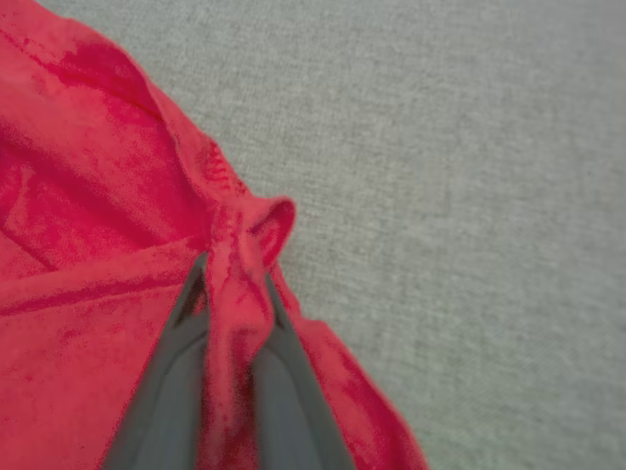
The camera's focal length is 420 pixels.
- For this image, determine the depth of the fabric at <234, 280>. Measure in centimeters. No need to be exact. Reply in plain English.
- The fabric at <234, 280> lies at roughly 9 centimeters from the camera.
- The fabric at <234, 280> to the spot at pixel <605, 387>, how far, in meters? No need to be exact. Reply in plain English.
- Measured in 3D, the distance from the fabric at <234, 280> to the spot at pixel <605, 387> is 0.09 meters.
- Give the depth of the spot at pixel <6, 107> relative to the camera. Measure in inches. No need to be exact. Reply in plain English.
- The distance from the camera to the spot at pixel <6, 107> is 4 inches.
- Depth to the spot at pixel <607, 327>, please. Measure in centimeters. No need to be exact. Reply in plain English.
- The depth of the spot at pixel <607, 327> is 11 centimeters.
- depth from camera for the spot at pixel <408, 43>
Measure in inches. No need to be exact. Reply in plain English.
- The distance between the lens and the spot at pixel <408, 43> is 6 inches.
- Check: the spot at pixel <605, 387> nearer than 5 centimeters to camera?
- no
